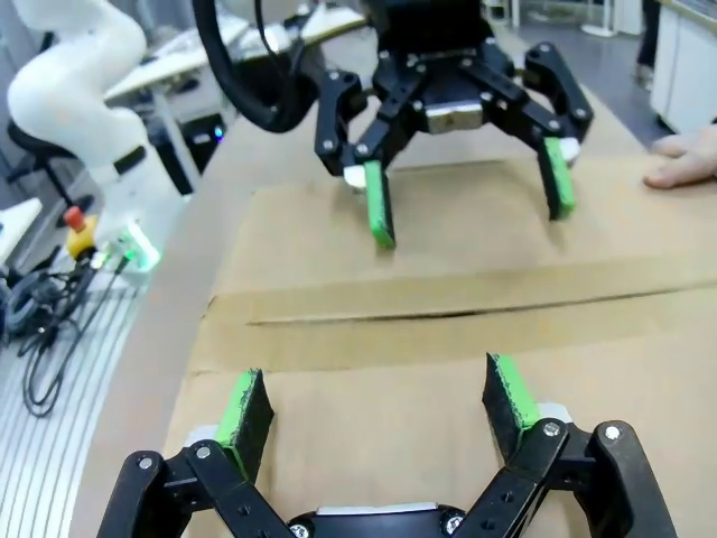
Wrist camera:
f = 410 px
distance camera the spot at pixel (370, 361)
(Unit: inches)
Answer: about 6 in
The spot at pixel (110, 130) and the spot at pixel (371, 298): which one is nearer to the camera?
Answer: the spot at pixel (371, 298)
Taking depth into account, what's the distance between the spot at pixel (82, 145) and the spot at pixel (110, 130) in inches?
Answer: about 2 in
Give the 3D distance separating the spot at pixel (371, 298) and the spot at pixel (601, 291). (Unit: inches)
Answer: about 4 in
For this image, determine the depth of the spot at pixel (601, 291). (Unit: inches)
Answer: about 7 in
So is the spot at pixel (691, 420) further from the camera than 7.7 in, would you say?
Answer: no
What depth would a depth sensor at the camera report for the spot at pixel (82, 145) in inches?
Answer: about 18 in
